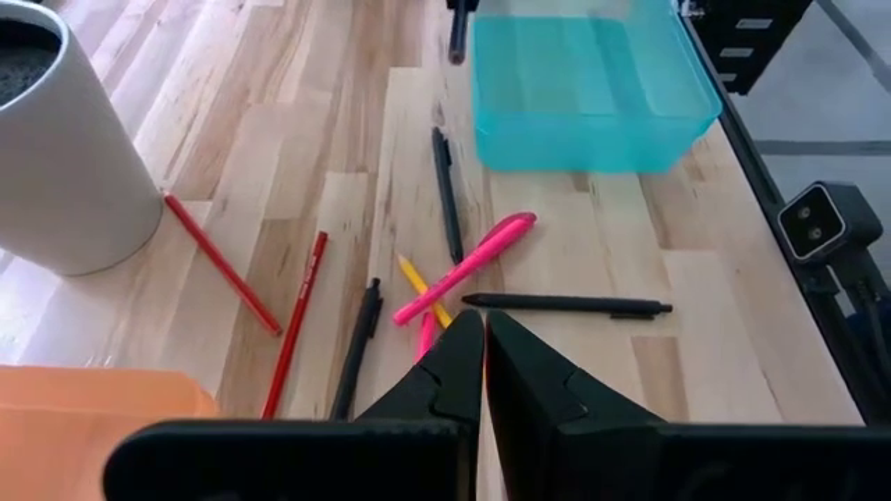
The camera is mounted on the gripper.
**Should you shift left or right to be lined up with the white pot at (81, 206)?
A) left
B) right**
A) left

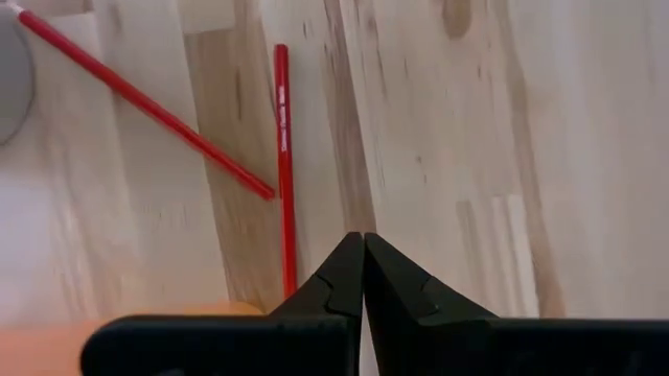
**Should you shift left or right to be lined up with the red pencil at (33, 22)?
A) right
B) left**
B) left

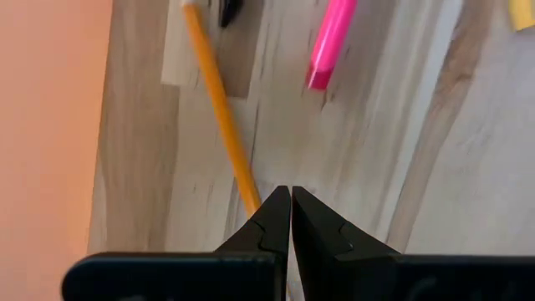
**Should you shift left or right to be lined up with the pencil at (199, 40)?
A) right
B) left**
B) left

